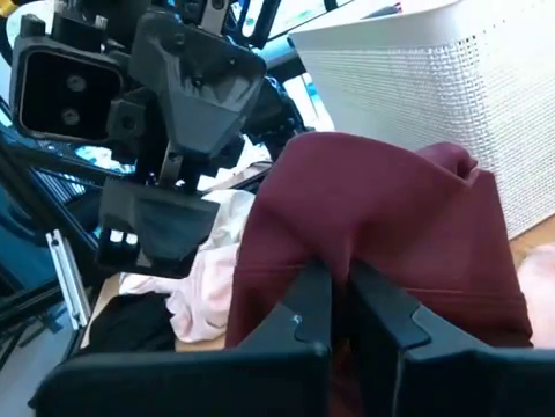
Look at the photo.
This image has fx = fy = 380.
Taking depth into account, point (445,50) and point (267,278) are 21.6 centimetres apart.
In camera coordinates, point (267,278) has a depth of 10.5 centimetres.
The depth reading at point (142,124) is 19.1 centimetres.
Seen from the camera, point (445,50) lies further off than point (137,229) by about 6.0 centimetres.
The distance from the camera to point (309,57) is 50.1 centimetres.
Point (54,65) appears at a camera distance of 18.4 centimetres.
